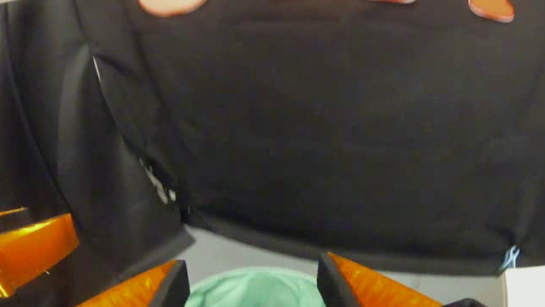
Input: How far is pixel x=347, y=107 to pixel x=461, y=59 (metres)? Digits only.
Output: 0.369
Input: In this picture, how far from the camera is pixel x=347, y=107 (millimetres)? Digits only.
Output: 700
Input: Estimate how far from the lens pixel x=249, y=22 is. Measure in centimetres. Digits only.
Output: 63.1
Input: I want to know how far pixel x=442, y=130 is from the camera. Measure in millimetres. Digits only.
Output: 661
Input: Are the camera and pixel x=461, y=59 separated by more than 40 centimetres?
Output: yes
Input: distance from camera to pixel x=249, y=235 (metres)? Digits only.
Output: 1.106
